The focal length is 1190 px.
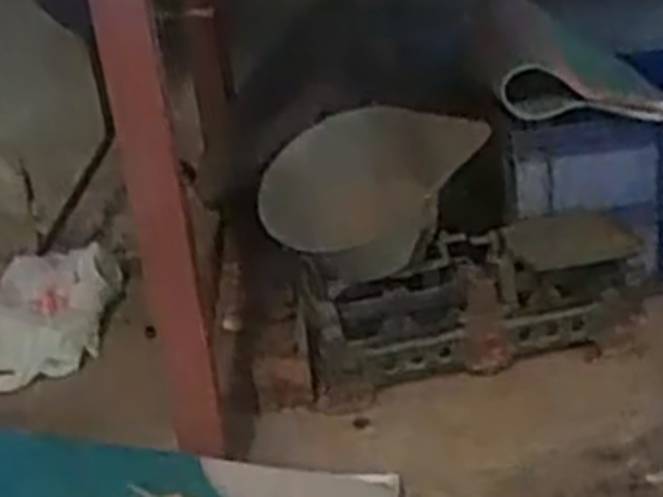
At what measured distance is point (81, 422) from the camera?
1.71 metres

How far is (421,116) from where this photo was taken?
1.46m

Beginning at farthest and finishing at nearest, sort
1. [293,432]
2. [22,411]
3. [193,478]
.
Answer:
[22,411] > [293,432] > [193,478]

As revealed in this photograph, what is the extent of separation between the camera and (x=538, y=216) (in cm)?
159.2

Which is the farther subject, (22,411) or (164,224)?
(22,411)

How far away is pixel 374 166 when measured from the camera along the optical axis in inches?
58.51

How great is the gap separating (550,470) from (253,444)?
35.3 cm

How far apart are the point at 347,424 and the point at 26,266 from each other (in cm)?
61.0

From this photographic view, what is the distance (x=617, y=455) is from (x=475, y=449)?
0.17m

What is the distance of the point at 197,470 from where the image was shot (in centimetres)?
123.0

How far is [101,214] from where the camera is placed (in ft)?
6.17

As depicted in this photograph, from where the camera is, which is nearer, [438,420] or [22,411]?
[438,420]

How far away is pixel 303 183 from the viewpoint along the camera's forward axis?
4.835 ft

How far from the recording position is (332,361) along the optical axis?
5.043 ft

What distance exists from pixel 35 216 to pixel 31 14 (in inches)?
15.03

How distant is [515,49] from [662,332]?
1.850 feet

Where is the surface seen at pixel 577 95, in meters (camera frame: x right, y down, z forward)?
(0.336, -0.209, 1.626)

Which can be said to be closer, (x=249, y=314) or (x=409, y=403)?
(x=409, y=403)

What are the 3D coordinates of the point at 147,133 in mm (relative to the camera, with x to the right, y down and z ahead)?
(-182, -113, 1217)

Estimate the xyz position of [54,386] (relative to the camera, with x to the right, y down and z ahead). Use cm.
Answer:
(-38.9, 19.6, 171.0)

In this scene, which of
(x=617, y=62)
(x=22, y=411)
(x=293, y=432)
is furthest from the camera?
(x=617, y=62)

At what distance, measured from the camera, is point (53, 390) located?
5.602ft

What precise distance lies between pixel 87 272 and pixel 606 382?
2.602ft
